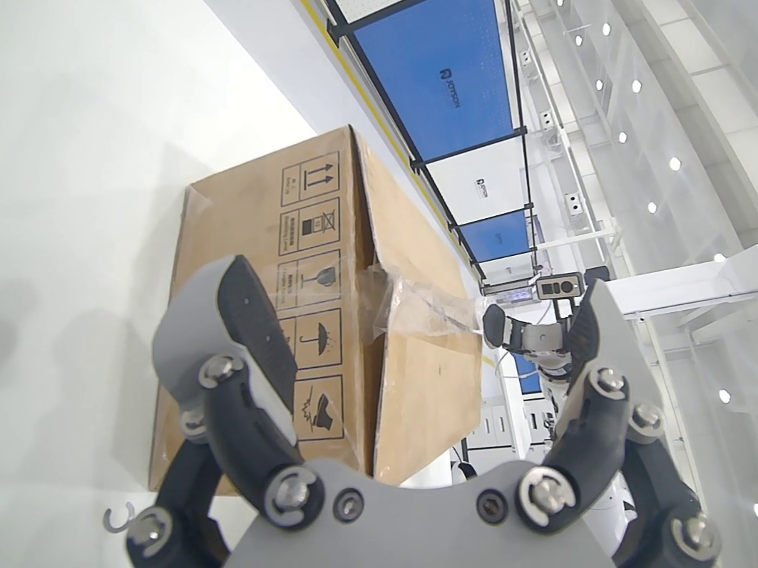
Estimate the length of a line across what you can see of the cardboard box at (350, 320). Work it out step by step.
Physical span ~ 30.1 cm
Opposite edges: (230, 169), (450, 446)
Span in the image = sqrt((450 - 230)**2 + (446 - 169)**2) = 354 px
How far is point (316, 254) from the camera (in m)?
0.217
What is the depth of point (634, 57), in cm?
529.5
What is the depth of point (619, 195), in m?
6.244
